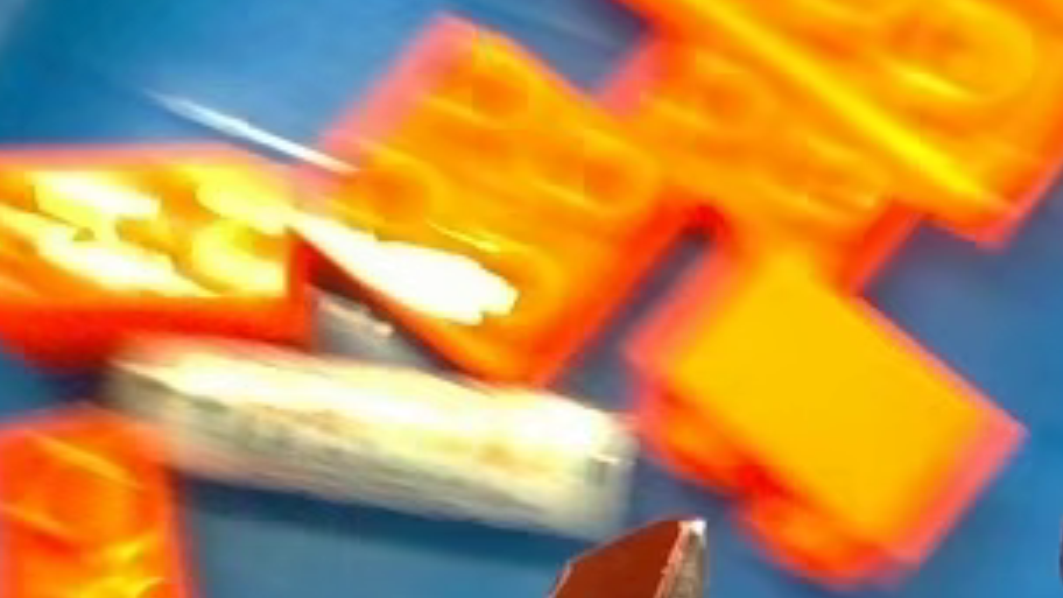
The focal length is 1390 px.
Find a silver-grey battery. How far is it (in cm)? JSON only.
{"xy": [326, 428], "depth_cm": 14.1}
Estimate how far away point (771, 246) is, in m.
0.148
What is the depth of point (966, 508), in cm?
15.2
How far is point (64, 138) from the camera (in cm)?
15.6
